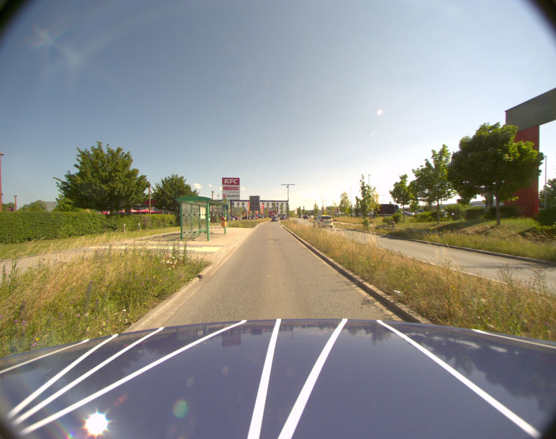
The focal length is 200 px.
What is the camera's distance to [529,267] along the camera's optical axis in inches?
261

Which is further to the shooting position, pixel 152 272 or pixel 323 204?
pixel 323 204

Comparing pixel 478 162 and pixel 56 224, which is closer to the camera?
pixel 56 224

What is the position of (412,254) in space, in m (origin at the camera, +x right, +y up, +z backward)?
(5.88, -1.44, -8.62)

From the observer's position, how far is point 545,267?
6521 millimetres

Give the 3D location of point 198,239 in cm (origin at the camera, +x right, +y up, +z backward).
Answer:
(-508, -116, -1236)

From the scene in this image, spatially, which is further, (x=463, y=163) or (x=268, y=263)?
(x=463, y=163)

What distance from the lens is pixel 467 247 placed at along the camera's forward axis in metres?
9.44

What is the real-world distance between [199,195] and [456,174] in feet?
88.9

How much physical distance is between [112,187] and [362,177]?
72.9ft

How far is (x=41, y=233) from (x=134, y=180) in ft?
19.6

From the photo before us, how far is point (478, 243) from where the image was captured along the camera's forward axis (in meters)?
9.93

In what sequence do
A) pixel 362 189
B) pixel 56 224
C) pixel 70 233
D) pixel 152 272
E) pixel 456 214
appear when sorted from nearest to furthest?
pixel 152 272, pixel 56 224, pixel 70 233, pixel 362 189, pixel 456 214

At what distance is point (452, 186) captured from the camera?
58.0 ft

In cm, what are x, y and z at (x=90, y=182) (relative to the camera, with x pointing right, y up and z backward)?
(-1227, 252, -1270)

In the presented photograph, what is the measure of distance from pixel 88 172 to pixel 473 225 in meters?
30.5

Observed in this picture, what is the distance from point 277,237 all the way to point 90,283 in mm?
12913

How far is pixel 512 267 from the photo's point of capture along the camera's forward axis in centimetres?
660

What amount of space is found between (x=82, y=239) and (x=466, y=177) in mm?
27673

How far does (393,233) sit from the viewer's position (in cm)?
1551

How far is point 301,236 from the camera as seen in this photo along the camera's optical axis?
45.2 ft

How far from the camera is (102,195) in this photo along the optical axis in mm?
13403

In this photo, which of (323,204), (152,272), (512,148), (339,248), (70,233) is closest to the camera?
(152,272)
